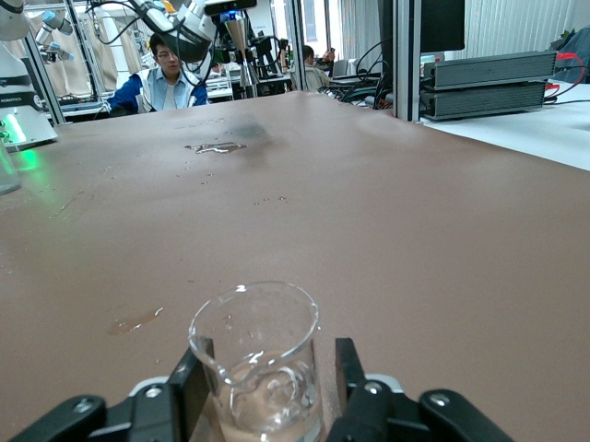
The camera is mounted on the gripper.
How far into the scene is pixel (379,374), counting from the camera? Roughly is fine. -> 178mm
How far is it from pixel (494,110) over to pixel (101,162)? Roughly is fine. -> 861mm
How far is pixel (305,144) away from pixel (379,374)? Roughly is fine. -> 555mm
